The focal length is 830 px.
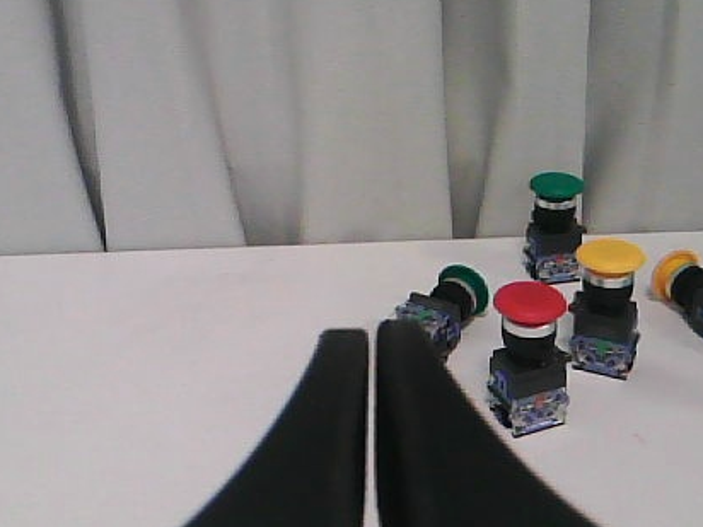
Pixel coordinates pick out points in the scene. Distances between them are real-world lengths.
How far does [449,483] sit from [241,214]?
62.8 cm

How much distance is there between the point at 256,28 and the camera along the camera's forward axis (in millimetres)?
614

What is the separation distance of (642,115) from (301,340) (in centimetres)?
30.9

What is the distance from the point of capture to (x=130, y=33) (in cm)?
59.3

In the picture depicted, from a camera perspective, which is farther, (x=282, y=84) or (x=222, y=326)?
(x=282, y=84)

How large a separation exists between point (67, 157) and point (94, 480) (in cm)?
29.1

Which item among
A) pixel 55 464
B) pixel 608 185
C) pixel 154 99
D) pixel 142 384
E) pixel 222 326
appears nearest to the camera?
pixel 55 464

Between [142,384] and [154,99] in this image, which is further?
[154,99]

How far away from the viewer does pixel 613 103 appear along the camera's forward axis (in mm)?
630

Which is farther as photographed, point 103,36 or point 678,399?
point 103,36

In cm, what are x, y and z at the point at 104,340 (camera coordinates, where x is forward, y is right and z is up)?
(56.9, -16.1, -4.9)

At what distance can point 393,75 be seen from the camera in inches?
23.92

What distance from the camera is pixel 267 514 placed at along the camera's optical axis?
73 millimetres

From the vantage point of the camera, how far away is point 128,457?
1.522 ft

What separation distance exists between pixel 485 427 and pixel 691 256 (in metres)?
0.517

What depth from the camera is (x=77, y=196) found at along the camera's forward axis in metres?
0.669

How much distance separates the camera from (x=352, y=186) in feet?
2.166

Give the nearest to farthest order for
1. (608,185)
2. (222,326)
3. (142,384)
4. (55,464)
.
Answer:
1. (55,464)
2. (142,384)
3. (222,326)
4. (608,185)

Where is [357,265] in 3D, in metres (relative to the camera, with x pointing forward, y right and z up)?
(0.644, 0.005, -0.001)

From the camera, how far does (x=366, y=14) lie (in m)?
0.585

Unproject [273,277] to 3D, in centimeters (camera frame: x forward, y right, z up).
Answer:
(63.5, -5.8, -1.0)

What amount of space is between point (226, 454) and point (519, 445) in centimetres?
15.5
